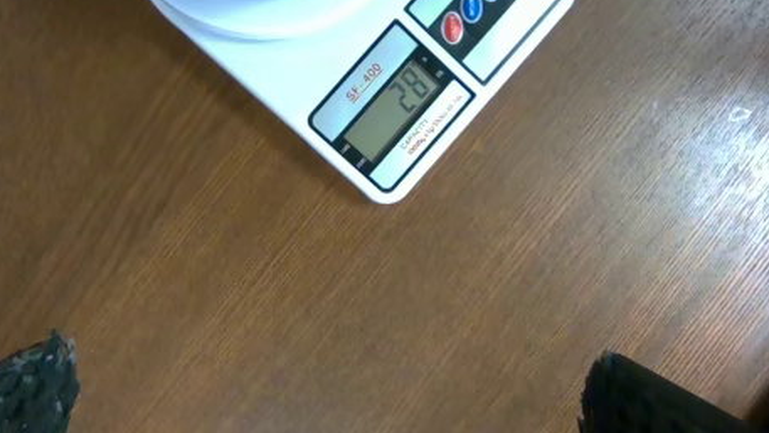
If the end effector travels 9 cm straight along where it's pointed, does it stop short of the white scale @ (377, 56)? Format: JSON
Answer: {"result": true}
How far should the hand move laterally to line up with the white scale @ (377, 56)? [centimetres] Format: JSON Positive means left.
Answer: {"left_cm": -1.9}
